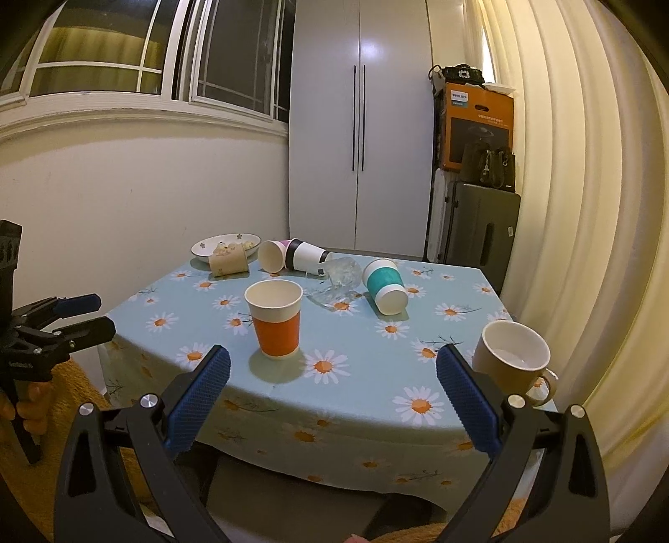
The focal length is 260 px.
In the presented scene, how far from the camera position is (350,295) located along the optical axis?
0.50 metres

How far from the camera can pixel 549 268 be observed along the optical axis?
81.3cm

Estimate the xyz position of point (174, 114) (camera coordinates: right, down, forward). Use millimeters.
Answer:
(-588, -613, 682)

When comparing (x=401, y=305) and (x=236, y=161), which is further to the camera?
(x=236, y=161)

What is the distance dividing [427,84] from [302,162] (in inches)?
41.74

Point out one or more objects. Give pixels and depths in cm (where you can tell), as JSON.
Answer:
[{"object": "black-banded cup", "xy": [306, 255], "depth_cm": 56.1}, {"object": "clear glass", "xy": [340, 277]}, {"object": "suitcase", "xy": [480, 228], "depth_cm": 111.4}, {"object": "tan cup", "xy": [228, 260], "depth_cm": 54.6}, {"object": "orange paper cup", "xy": [277, 319], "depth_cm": 29.2}, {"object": "pink cup", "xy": [272, 255], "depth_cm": 57.6}]

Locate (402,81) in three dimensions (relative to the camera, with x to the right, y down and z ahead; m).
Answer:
(0.478, -1.315, 1.298)

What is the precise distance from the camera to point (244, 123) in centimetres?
113.8

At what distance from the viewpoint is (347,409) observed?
257 mm

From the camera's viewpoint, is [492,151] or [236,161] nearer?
[492,151]

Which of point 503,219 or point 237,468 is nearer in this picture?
point 237,468

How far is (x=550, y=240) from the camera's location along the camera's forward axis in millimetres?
806

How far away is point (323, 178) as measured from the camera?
5.652 ft

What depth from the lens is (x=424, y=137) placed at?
143.9 cm

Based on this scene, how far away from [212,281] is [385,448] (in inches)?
18.96

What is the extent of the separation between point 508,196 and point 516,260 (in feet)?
1.09

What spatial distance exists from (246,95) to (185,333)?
4.678 ft

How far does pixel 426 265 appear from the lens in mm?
647
